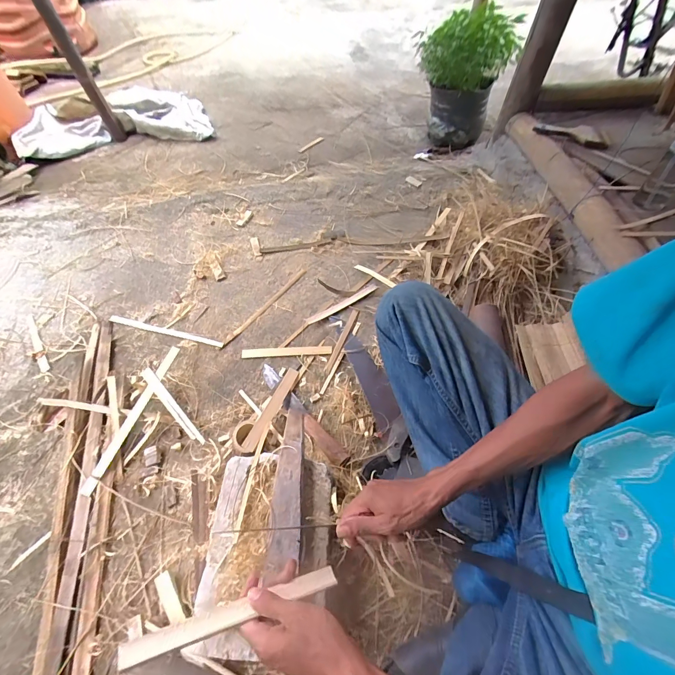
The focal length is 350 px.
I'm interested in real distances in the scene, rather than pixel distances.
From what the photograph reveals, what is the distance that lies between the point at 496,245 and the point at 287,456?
2.516ft

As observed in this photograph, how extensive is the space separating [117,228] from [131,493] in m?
0.86

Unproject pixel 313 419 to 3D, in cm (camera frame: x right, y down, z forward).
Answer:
(-5.3, 18.0, 76.4)

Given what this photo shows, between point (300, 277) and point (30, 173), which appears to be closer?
point (300, 277)

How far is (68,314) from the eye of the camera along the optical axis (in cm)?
96.0

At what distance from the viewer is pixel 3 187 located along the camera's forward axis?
4.333 ft

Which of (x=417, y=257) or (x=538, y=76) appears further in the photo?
(x=538, y=76)

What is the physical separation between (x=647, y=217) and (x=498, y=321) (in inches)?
16.51

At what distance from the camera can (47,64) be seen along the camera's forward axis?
5.957ft

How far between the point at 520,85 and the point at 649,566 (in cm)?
137.2

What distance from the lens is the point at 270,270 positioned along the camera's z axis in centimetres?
104.8

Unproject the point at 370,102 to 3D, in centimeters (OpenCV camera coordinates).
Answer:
(16.5, -116.3, 172.4)

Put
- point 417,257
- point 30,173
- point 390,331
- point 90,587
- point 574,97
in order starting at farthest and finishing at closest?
point 30,173 > point 574,97 > point 417,257 > point 90,587 > point 390,331

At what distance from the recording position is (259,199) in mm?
1232

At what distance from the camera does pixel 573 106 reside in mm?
1102

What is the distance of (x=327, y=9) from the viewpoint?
2.08 meters

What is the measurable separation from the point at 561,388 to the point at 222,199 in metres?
1.19

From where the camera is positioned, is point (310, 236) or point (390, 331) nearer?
point (390, 331)

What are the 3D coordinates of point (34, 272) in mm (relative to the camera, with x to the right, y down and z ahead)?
(-913, -197, 1051)

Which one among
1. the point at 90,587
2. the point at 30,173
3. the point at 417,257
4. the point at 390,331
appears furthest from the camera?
the point at 30,173

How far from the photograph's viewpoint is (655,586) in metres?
0.23

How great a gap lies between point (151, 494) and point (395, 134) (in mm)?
1625

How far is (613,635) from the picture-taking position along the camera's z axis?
0.29 metres
